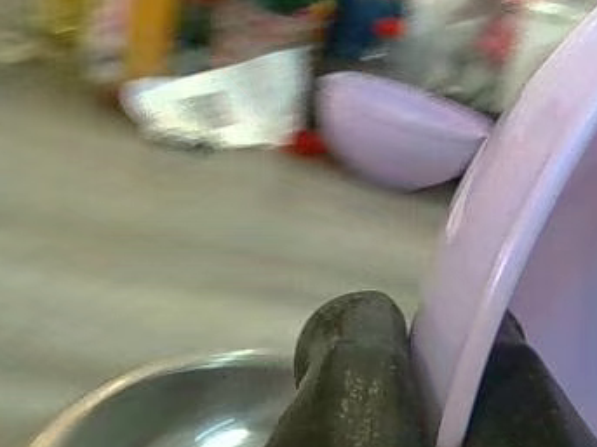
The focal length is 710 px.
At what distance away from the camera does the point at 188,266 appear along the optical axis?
35.7 centimetres

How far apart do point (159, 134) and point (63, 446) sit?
1.189 feet

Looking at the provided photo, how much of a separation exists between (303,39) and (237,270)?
0.281m

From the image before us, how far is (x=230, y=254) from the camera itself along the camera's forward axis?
1.253ft

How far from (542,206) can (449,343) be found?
0.053ft

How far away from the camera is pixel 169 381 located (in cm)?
20.9

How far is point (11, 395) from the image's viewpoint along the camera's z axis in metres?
0.237

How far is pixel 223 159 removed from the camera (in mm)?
522

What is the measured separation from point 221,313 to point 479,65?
44.2 centimetres

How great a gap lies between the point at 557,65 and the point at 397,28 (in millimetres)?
582

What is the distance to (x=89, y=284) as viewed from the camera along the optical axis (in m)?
0.317

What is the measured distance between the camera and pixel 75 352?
0.269 meters

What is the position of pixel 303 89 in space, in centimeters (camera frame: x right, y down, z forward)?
(0.5, -11.0, 59.7)

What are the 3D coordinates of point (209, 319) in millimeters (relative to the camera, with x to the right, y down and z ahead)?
(-39, 43, 314)

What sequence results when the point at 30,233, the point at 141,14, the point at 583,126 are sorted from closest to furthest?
the point at 583,126 < the point at 30,233 < the point at 141,14

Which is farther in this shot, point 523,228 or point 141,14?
point 141,14

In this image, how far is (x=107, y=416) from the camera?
0.198 meters

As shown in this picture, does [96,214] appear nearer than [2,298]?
No

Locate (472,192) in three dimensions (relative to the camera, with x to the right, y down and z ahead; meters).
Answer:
(0.020, -0.003, 0.079)

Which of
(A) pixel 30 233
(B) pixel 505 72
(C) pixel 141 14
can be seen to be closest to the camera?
(A) pixel 30 233

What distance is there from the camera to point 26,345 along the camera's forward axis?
10.45 inches

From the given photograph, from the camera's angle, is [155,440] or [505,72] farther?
[505,72]

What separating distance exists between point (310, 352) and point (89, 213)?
0.327 m
